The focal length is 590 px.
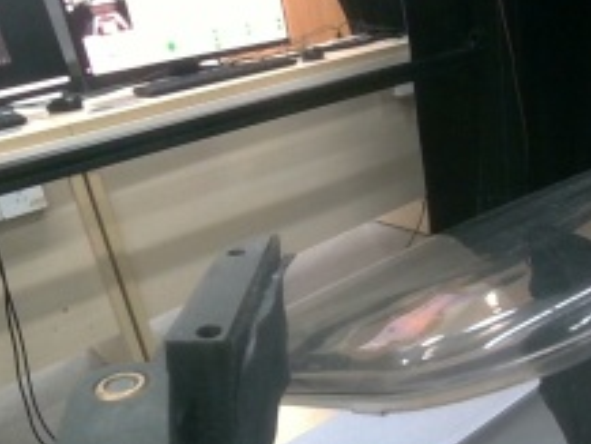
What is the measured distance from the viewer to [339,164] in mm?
1651

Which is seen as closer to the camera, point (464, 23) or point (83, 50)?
point (464, 23)

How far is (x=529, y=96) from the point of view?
1.363 metres

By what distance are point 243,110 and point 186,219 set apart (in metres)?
0.469

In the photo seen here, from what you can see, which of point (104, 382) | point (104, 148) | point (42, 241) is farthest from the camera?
point (42, 241)

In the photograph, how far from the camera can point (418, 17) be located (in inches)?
49.75

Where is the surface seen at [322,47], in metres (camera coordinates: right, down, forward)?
(0.086, -0.520, 1.789)

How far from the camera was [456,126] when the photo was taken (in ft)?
4.562

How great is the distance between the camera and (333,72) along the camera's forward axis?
1.262m

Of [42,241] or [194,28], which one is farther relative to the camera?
[194,28]

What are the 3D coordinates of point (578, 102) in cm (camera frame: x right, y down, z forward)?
(68.5, -29.1, 138.1)

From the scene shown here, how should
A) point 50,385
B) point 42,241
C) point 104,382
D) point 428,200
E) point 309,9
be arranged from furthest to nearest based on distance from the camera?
point 309,9, point 50,385, point 428,200, point 42,241, point 104,382

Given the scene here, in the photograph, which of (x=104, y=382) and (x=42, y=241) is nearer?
(x=104, y=382)

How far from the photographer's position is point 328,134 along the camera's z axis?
1.610m

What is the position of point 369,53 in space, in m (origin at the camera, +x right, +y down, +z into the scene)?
(0.206, -0.464, 1.635)

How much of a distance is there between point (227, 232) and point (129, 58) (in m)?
0.529

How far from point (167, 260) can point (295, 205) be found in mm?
371

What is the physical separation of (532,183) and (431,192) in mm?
263

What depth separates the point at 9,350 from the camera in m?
1.266

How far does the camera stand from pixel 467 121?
139.4cm

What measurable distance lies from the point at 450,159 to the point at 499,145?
0.124 meters

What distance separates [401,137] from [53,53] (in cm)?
95.1

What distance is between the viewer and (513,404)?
30.2cm
